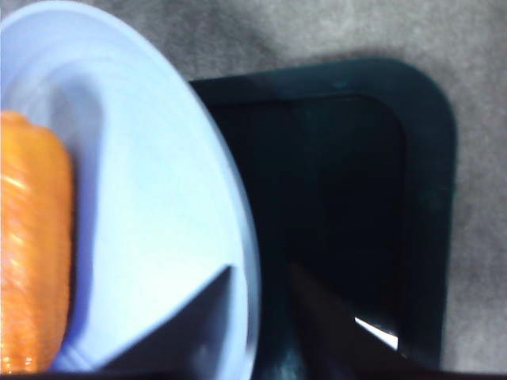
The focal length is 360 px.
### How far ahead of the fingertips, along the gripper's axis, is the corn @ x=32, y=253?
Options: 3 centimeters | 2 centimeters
3 centimeters

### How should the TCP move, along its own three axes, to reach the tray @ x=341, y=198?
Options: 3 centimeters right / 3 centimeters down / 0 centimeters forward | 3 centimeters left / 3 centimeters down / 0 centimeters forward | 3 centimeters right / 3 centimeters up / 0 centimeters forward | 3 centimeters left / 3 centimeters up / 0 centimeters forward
3 centimeters right / 3 centimeters up / 0 centimeters forward

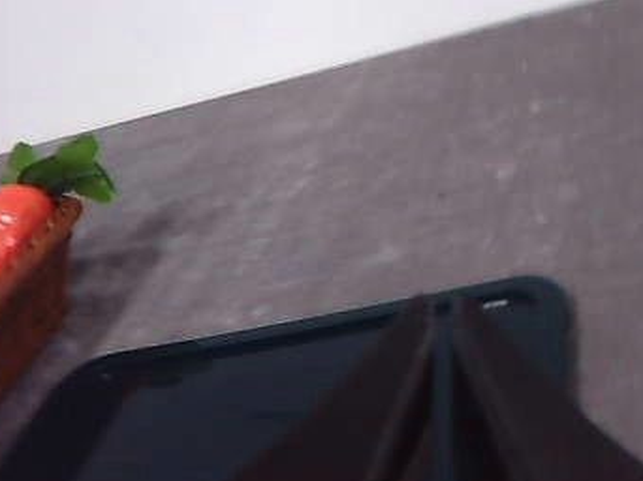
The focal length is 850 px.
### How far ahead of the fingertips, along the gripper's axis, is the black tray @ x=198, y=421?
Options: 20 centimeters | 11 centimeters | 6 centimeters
20 centimeters

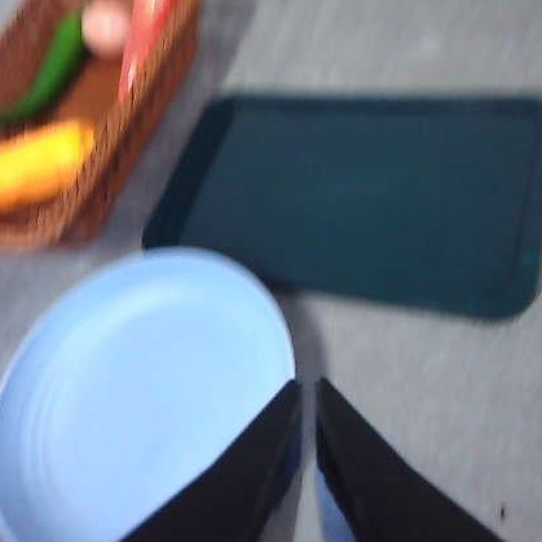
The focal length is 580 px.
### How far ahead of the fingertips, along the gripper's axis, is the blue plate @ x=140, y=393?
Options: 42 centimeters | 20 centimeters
20 centimeters

